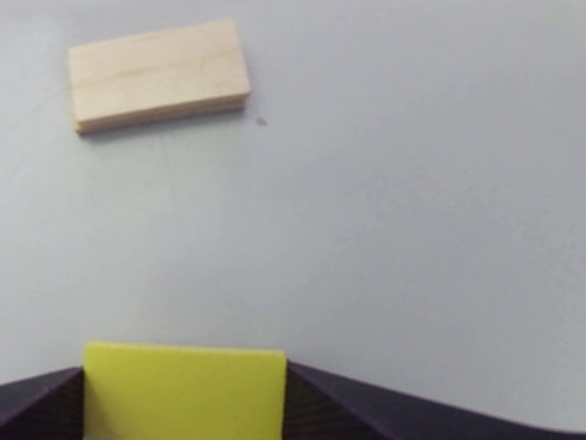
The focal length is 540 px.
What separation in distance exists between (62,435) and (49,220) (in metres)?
0.049

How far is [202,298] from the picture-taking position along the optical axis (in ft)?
0.381

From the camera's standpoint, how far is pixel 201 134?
0.122 m

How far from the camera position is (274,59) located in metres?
0.128

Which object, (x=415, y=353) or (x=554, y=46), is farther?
(x=554, y=46)

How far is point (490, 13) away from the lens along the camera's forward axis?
0.470 feet

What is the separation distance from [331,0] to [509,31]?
0.055 metres

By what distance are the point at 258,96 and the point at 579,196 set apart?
0.310 ft

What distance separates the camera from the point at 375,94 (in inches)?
5.17

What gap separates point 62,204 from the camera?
0.373ft

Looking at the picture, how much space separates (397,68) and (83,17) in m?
0.081

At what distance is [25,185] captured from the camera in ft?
0.370

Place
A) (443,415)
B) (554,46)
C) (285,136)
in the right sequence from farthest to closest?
(554,46) > (285,136) > (443,415)

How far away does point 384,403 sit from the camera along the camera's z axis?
0.307 feet

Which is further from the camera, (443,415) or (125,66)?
(125,66)

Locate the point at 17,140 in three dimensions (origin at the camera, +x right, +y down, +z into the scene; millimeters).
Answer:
(-64, -20, 114)

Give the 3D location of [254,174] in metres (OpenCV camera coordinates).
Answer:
(-0.009, -0.010, 0.123)
